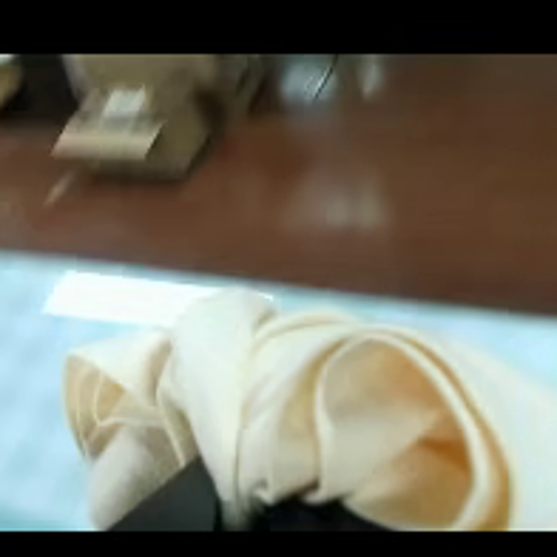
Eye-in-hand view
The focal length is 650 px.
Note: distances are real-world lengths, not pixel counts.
how far pixel (x=146, y=265) from pixel (x=373, y=242) 12.4 inches
If I'm looking through this camera, how far away is pixel (x=146, y=265)? 35.7 inches
What's the z-distance of pixel (x=208, y=268) from the camera? 34.3 inches
Tell me how far into the scene pixel (x=373, y=242) sits, measured from the camera. 33.1 inches
Let me know the depth of pixel (x=422, y=285). 30.3 inches
